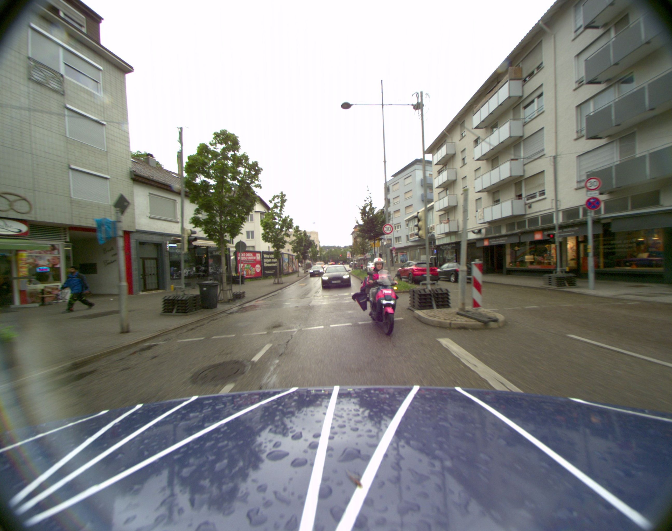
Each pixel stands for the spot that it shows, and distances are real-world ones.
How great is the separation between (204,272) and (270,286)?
534 centimetres

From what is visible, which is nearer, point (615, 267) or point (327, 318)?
point (327, 318)

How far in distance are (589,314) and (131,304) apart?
1748cm

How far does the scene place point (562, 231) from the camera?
480 inches

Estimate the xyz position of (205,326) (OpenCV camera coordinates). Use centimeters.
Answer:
(-406, 179, 729)

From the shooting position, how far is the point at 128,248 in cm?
1336

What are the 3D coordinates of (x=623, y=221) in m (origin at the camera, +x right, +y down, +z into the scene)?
(12.08, -1.95, 9.95)

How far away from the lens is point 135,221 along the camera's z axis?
13.7 m

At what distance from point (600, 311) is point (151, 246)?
2127 cm

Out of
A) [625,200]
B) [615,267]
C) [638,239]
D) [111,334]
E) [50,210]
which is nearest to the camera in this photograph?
[111,334]

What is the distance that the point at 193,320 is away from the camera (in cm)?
784

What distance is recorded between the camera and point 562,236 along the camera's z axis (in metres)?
12.2

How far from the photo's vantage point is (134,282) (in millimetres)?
13512

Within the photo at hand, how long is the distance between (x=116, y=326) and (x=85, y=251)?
37.7 feet

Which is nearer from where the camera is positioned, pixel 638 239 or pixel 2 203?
pixel 2 203

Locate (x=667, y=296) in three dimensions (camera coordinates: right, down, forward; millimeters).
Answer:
(12715, 1096, 9095)

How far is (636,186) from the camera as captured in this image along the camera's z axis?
419 inches

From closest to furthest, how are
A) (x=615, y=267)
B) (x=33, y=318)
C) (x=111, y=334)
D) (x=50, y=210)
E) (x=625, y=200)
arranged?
(x=111, y=334) < (x=33, y=318) < (x=50, y=210) < (x=625, y=200) < (x=615, y=267)

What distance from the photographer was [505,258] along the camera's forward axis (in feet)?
63.2

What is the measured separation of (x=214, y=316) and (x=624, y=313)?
12778 millimetres

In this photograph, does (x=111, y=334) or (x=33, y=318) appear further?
(x=33, y=318)

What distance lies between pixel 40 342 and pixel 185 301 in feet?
10.3

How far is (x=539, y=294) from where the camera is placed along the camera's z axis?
10885mm
